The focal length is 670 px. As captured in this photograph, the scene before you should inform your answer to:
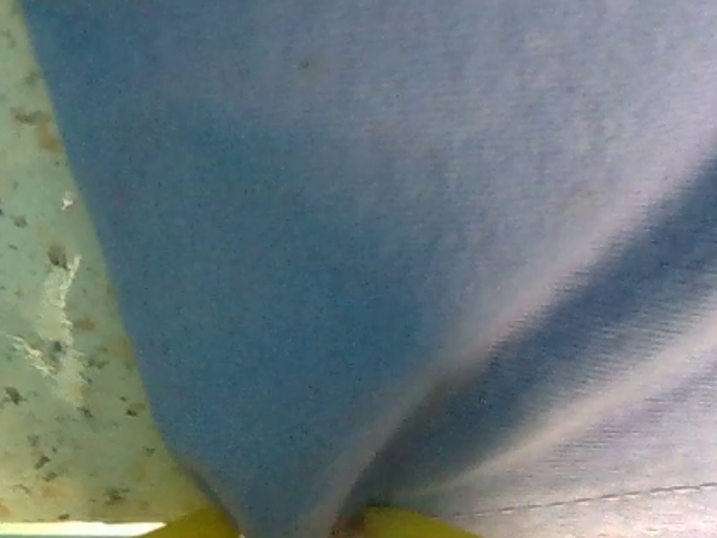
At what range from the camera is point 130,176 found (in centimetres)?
6.1

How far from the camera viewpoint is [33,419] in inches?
2.96

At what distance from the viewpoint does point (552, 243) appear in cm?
6.8

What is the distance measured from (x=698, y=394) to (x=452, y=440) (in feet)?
0.10

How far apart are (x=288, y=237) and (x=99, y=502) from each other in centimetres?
4.6

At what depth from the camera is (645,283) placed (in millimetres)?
72

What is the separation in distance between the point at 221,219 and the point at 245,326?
0.041 feet

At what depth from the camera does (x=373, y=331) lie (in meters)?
0.07

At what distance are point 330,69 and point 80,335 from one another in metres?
0.04

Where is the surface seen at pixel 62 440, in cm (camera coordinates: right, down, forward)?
(-3.5, 2.1, 7.7)

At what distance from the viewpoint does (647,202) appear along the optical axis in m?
0.07

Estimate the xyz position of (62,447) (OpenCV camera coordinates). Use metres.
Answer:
(-0.036, 0.022, 0.078)

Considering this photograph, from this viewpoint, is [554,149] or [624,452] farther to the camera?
[624,452]

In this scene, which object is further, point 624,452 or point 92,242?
point 624,452

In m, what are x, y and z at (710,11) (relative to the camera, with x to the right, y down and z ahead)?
(0.030, -0.022, 0.060)

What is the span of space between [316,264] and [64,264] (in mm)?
26

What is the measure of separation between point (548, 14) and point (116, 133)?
0.127ft

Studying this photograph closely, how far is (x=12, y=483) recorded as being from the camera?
8.0 centimetres

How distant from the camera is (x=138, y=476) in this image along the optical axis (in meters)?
0.08

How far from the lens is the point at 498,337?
7.4 cm
